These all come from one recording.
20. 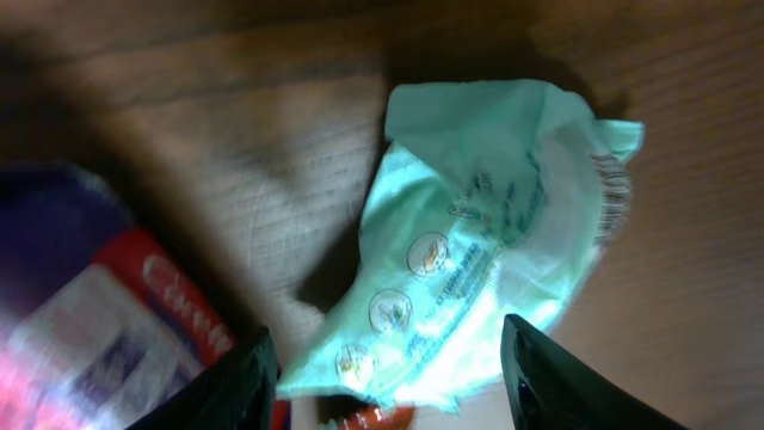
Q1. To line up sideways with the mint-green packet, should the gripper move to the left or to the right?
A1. right

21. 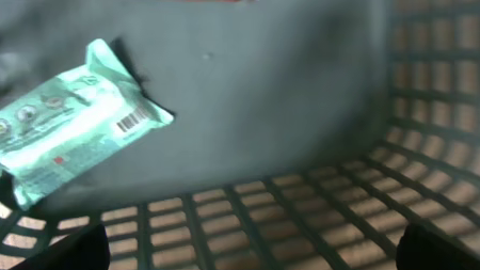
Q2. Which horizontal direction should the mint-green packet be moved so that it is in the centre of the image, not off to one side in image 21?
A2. right

